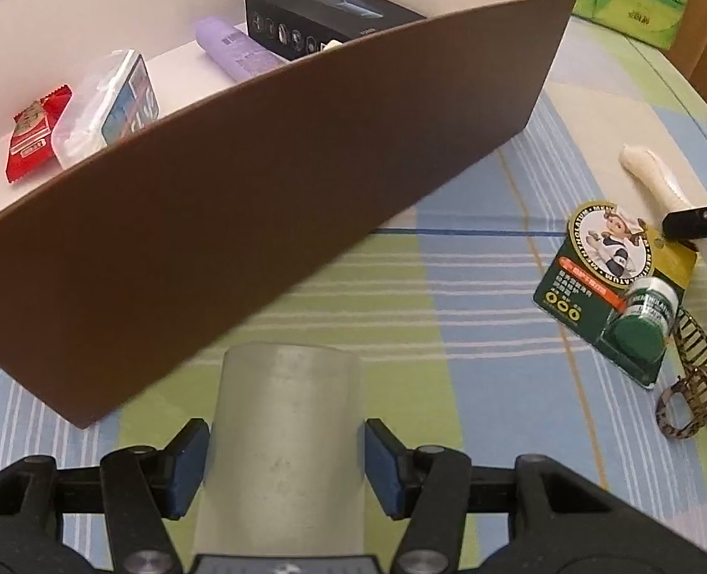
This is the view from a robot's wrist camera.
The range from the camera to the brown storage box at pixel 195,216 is 13 cm.
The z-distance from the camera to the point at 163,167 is 11 cm.
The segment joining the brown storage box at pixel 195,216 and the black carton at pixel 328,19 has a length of 23 cm.
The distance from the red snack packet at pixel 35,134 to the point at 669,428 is 40 cm.
